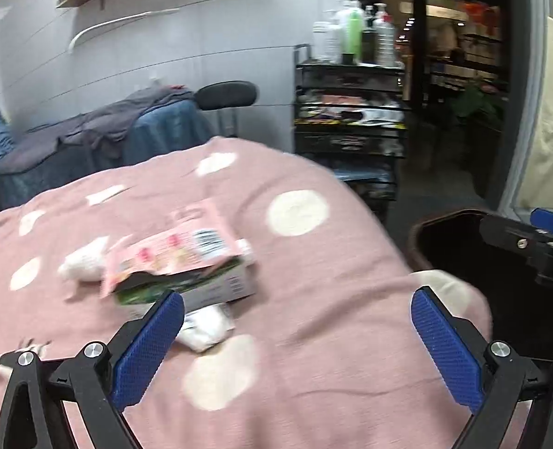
Determine whether the point at <181, 133> is positioned farther from the camera than the green-and-white carton @ <204, 288>. (yes/no)
=> Yes
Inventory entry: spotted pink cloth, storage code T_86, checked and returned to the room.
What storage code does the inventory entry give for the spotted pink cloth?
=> The storage code given is T_86.
how far away is the point @ <204, 328> from the camera in this shot
A rough figure will do.
=> 8 in
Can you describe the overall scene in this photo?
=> A pink cloth with pale round spots covers a surface in the foreground, with a pink wrapper, a box and some crumpled white pieces lying on it. Two gripper fingers with blue pads reach in from the bottom corners. Behind are a black shelf unit with bottles on top, a dark stool seat and something draped in blue and dark cloth.
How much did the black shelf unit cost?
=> Can't tell from the photo.
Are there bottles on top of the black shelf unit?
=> Yes, several bottles stand on top of it.
